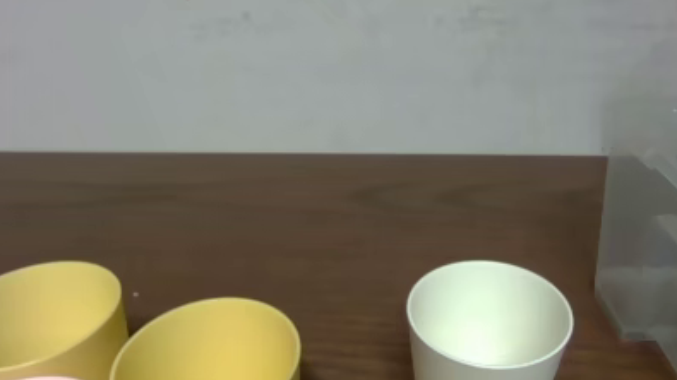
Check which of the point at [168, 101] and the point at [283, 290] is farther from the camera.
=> the point at [168, 101]
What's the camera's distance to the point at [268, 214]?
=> That's 51.1 cm.
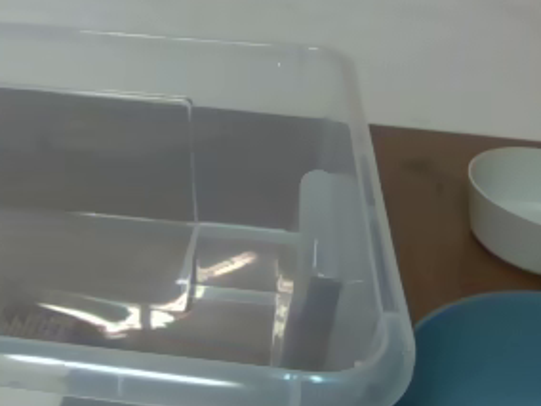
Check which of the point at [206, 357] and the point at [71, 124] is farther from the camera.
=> the point at [71, 124]
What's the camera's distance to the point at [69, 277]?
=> That's 39.0 cm.
